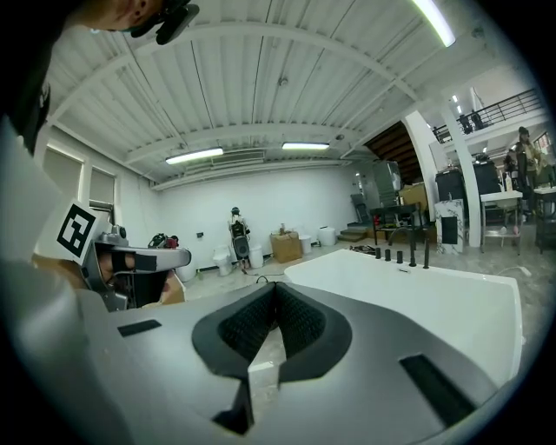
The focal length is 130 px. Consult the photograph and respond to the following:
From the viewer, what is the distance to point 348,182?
15.090 feet

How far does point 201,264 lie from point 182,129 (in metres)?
3.306

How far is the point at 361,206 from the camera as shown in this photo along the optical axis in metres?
4.431

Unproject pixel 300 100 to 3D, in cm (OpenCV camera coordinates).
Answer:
(37.3, -202.5, 174.8)

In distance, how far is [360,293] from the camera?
1.040 m

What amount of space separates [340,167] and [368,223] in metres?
2.338

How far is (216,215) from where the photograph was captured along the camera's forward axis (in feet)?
11.471

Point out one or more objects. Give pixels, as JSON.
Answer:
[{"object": "bathtub", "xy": [417, 295]}]

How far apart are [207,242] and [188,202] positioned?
1.262 m

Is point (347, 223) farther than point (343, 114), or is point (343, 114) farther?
point (347, 223)

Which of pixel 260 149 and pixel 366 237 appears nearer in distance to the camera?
pixel 260 149

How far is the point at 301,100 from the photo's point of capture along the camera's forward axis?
175.3 centimetres

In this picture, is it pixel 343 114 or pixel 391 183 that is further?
pixel 391 183

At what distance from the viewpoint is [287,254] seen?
3060mm

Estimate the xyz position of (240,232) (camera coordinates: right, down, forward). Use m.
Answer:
(-0.918, 0.291, 3.125)

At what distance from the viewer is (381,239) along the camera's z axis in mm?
2941

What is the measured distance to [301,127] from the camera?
241.1cm

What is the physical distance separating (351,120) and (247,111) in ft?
6.560
